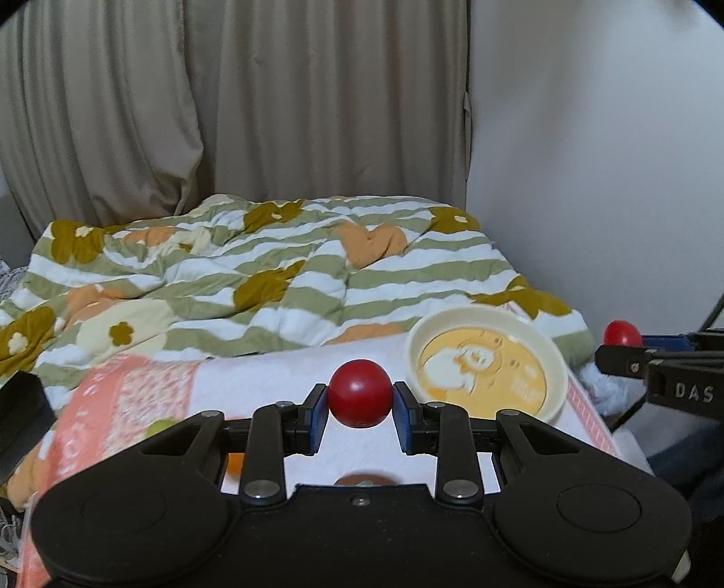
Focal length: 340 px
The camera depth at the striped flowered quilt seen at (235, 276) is 84.1 centimeters.
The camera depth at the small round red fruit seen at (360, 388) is 13.8 centimeters.
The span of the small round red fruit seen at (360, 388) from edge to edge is 2.8 centimeters.
